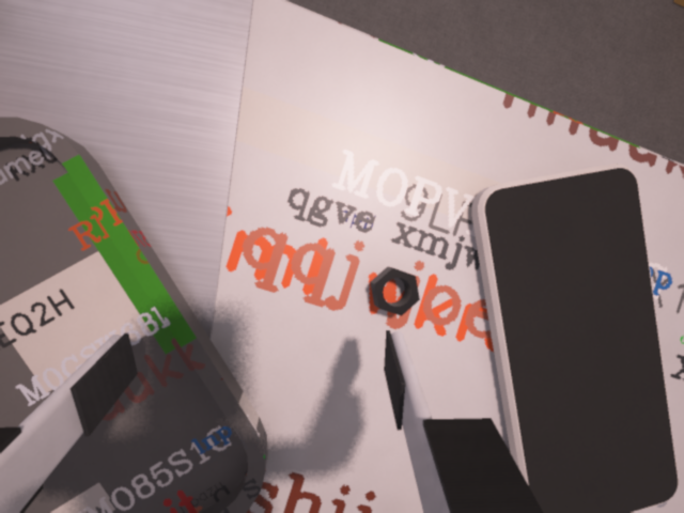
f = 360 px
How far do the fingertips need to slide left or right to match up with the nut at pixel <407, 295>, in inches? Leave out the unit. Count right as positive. 2
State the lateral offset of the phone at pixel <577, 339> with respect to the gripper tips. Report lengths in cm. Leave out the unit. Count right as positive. 12
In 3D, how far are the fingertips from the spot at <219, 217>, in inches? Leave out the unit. 2
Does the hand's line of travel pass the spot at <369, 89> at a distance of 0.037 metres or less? nope
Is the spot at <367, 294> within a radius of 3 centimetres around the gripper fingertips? nope
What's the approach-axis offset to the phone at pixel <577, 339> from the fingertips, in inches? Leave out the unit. 1
